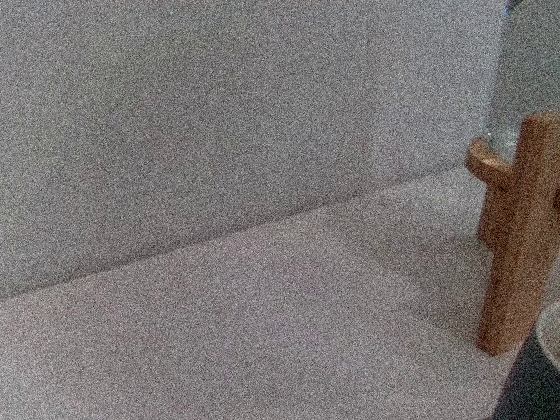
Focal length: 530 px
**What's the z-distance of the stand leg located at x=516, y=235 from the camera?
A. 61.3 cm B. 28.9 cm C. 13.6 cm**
B

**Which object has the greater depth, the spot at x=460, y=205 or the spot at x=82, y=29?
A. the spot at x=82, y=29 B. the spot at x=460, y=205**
B

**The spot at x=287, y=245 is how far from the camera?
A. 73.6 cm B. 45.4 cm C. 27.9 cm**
B

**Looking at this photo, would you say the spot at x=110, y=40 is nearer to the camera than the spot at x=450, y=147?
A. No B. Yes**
B

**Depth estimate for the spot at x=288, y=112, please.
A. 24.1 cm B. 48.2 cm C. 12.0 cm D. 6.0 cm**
B

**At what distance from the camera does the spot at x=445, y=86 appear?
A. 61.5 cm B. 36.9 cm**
A

